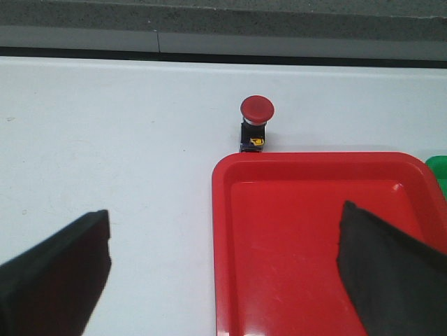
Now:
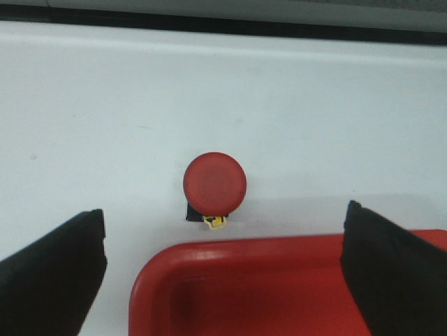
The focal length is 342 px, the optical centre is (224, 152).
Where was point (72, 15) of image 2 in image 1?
[171, 57]
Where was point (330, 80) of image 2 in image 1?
[324, 86]
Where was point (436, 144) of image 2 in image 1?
[399, 119]
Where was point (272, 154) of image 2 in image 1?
[290, 122]
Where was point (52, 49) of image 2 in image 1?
[160, 72]
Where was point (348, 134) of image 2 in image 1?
[338, 113]
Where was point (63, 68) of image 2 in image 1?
[166, 81]
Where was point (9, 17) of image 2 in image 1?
[137, 58]
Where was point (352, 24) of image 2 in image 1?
[335, 55]
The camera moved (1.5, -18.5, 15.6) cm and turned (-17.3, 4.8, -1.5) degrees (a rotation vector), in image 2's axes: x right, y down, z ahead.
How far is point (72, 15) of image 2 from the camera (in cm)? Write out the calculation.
Same point in image 1: (171, 57)
Lens distortion: small
Without the rotation = (171, 57) rotated by (17.3, -4.8, 1.5) degrees = (135, -74)
Disparity in y = -74 - 15 = -89 px
Pixels from centre = -74 - 152 = -226 px
Depth = (focal length * move down - pixels from centre * move ahead) / disparity = (342 * (-18.5) - (-226) * 15.6) / (-89) = (-6327 - (-3525.6)) / (-89) = -2801.4 / (-89) = 31.5 cm
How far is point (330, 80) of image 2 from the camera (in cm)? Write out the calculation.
Same point in image 1: (324, 86)
Lens distortion: small
Without the rotation = (324, 86) rotated by (17.3, -4.8, 1.5) degrees = (306, -26)
Disparity in y = -26 - 80 = -106 px
Pixels from centre = -26 - 152 = -178 px
Depth = (focal length * move down - pixels from centre * move ahead) / disparity = (342 * (-18.5) - (-178) * 15.6) / (-106) = (-6327 - (-2776.8)) / (-106) = -3550.2 / (-106) = 33.5 cm
